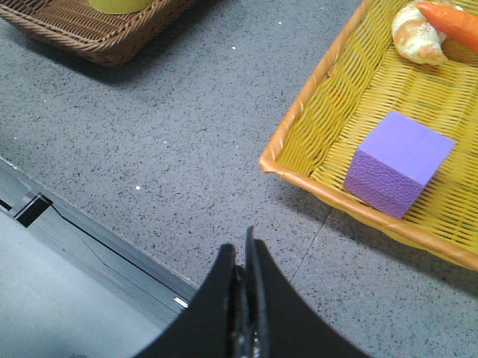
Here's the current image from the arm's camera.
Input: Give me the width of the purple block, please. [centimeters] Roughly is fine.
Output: About 6 cm.
